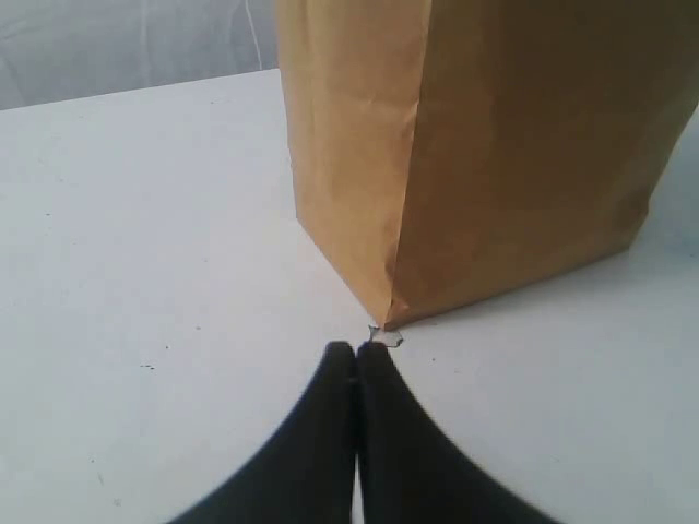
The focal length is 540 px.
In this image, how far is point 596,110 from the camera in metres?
0.270

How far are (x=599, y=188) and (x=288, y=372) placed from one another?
0.666 ft

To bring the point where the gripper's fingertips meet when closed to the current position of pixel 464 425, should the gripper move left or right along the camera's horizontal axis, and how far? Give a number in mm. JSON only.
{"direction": "right", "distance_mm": 56}

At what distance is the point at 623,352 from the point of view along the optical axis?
0.296 m

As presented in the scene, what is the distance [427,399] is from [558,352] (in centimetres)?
8.1

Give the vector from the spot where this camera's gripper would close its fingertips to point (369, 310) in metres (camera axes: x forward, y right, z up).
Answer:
(0.208, 0.012, -0.013)

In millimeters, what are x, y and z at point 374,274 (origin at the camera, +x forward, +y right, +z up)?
(309, 15, -21)

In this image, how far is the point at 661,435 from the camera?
254mm

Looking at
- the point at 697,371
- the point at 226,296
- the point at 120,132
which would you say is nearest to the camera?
the point at 697,371

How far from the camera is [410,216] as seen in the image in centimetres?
27.2

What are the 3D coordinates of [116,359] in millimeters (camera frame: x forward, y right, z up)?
(312, -133, -70)

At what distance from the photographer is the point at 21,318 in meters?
0.345

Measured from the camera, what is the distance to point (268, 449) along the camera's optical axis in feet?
0.250

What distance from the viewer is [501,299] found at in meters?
0.335

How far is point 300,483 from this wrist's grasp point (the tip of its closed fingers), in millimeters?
53

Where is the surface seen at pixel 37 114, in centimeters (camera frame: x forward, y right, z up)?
(63.6, -36.3, 14.5)

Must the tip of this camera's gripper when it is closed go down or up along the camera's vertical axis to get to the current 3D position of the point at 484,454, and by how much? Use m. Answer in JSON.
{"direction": "down", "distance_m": 0.069}

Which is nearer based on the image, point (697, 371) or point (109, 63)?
point (697, 371)

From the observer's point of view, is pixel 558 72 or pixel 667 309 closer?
pixel 558 72

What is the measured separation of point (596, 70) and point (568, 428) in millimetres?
170

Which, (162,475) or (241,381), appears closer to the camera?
(162,475)

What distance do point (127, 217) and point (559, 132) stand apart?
331mm

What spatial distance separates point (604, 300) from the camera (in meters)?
0.329

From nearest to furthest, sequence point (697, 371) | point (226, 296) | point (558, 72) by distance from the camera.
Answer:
point (558, 72)
point (697, 371)
point (226, 296)

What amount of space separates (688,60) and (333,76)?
0.584 ft

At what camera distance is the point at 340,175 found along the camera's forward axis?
0.302 meters

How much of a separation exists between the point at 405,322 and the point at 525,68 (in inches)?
6.07
